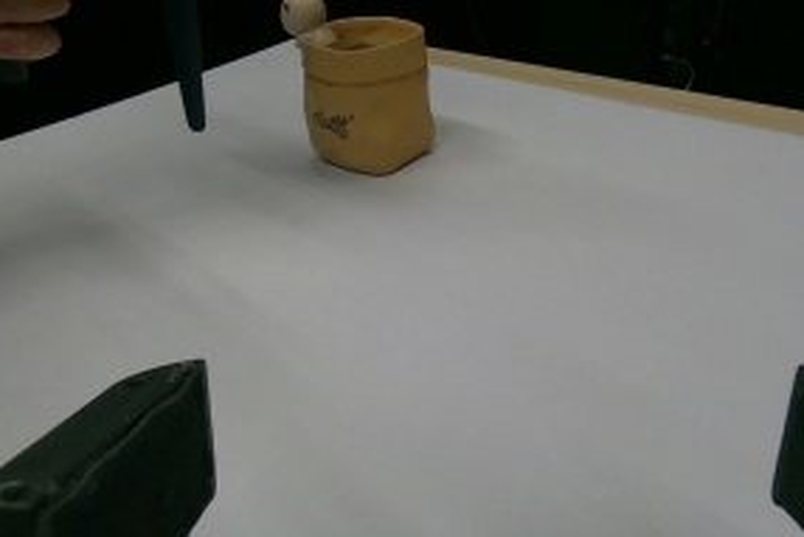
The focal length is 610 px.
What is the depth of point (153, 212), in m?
0.379
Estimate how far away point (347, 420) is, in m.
0.233
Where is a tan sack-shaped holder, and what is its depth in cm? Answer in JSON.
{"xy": [369, 96], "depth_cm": 35.5}
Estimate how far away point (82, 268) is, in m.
0.337
